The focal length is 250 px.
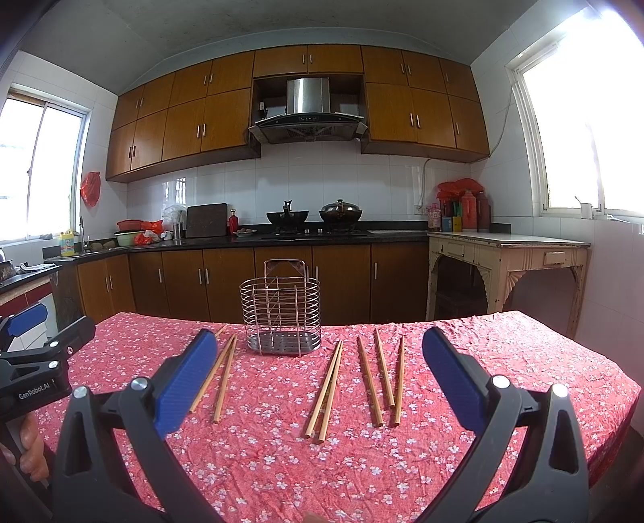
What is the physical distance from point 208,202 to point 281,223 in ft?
2.888

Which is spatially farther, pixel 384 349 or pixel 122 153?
pixel 122 153

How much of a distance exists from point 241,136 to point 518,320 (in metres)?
1.941

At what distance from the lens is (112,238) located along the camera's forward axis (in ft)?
5.983

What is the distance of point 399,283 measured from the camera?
158.9 cm

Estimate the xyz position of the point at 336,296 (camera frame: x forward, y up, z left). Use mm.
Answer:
(1604, -222, -102)

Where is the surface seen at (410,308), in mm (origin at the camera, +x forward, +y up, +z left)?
(1620, -324, -623)

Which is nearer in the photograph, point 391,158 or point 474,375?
point 474,375

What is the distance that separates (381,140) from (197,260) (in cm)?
157.8

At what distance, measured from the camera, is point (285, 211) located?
5.338ft

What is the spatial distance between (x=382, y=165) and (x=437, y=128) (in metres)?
0.597

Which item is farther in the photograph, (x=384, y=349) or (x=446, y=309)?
(x=446, y=309)

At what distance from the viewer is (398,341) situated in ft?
1.553

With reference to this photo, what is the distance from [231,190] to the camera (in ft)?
6.739

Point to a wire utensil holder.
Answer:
(281, 311)

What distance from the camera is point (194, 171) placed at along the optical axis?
2029 mm

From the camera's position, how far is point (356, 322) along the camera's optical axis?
163.7 cm

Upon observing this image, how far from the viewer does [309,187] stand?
6.714 ft
